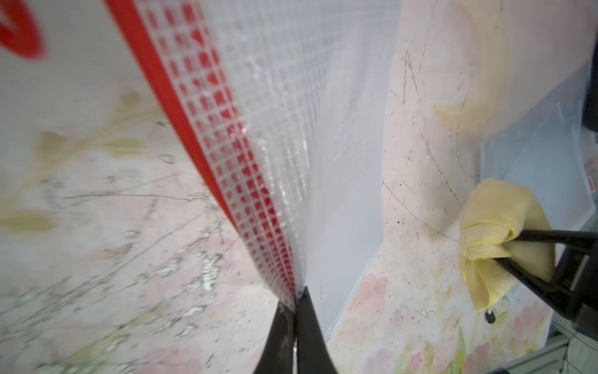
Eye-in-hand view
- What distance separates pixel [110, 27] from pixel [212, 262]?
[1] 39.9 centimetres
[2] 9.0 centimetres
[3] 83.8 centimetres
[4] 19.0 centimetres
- 4
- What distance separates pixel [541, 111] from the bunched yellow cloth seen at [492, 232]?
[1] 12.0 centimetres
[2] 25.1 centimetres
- 2
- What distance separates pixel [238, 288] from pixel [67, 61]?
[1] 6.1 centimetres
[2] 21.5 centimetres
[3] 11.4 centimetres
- 2
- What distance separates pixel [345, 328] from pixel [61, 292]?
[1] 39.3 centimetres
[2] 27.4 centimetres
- 2
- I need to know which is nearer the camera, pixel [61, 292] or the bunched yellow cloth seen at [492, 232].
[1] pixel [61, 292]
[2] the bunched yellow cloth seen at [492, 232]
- 1
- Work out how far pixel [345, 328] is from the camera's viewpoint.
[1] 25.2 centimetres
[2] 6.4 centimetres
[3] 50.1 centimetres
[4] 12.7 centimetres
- 1
